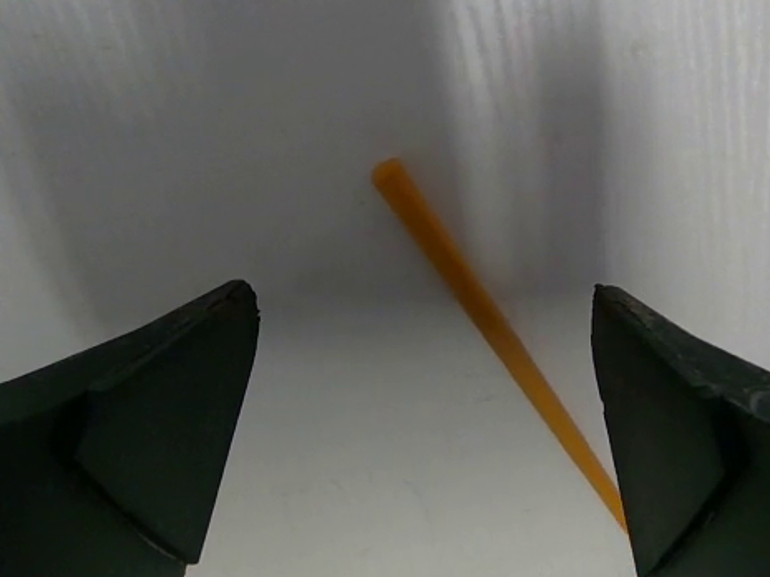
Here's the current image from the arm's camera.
Distance from the fingertips to the orange chopstick near column 392, row 181: 2.7 centimeters.
